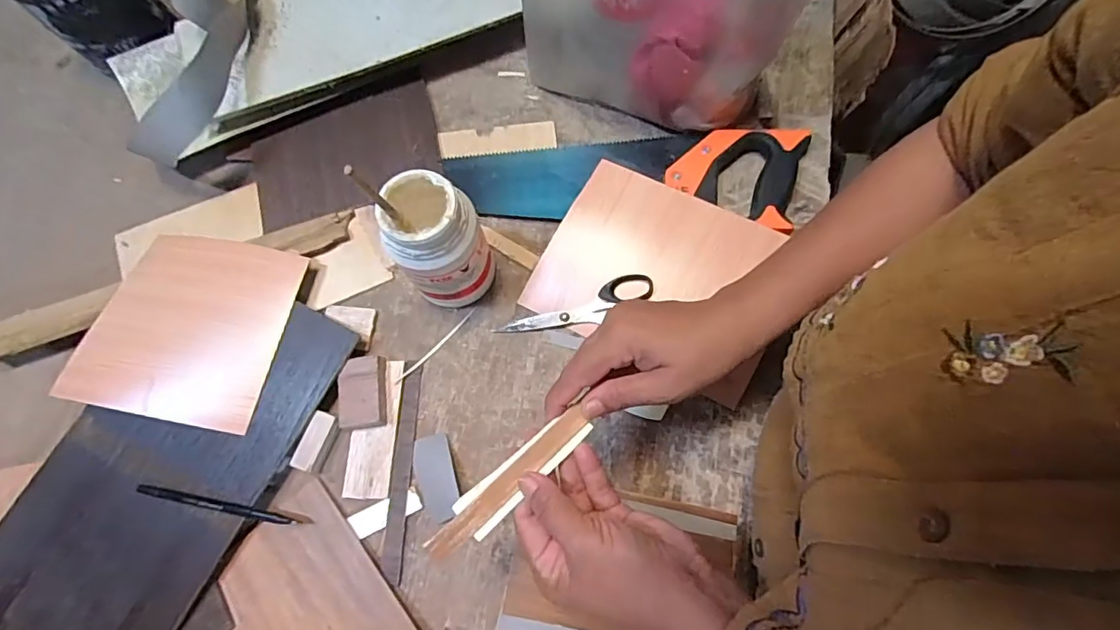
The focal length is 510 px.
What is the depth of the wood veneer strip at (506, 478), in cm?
32.1
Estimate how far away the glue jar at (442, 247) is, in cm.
44.8
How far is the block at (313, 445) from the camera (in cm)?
46.5
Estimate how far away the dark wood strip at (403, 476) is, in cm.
46.0
